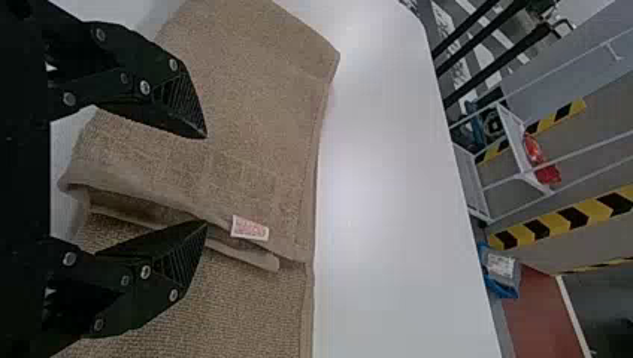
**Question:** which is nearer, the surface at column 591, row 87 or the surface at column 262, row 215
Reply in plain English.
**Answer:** The surface at column 262, row 215 is nearer the lens.

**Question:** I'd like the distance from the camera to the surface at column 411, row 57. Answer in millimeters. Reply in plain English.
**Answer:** Roughly 628 millimetres.

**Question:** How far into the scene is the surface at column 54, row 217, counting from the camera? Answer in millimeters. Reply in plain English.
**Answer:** I'd say 193 millimetres.

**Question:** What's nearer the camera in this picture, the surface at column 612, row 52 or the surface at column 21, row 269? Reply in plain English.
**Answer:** the surface at column 21, row 269

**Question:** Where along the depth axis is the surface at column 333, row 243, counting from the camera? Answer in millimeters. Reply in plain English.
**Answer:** Estimated at 305 millimetres.

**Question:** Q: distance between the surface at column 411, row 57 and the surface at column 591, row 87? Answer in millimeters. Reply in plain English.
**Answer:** Best guess: 1963 millimetres.

